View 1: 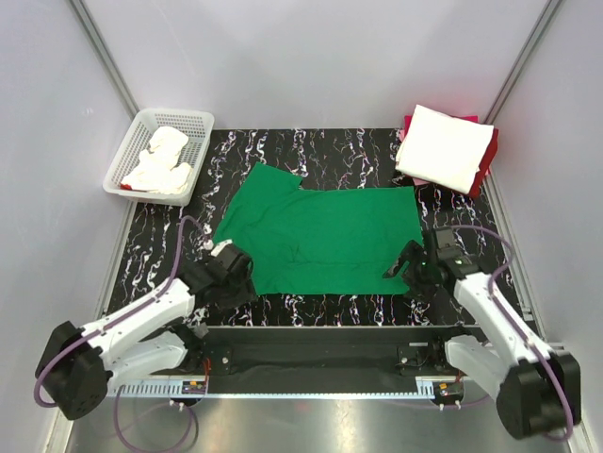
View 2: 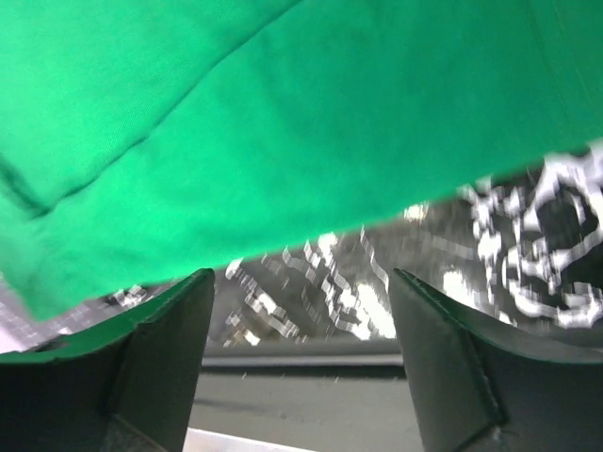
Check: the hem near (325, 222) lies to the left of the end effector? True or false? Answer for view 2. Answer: false
